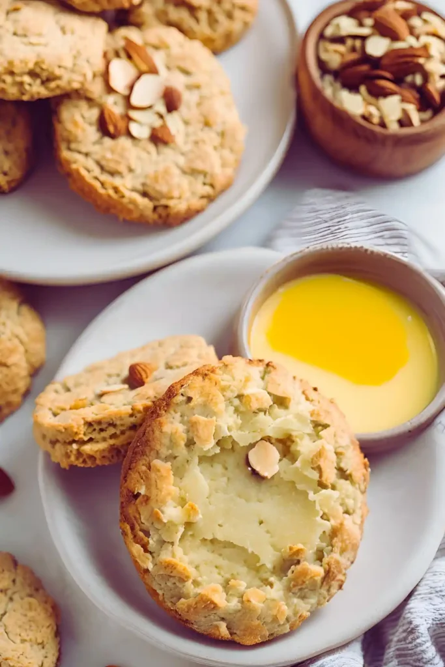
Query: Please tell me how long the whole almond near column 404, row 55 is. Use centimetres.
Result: about 2 centimeters
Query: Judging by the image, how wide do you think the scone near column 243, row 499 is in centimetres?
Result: about 8 centimeters
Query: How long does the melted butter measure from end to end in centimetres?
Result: about 7 centimeters
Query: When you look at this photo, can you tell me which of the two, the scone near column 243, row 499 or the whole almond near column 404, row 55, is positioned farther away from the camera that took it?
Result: the whole almond
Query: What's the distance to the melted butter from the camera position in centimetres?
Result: about 41 centimeters
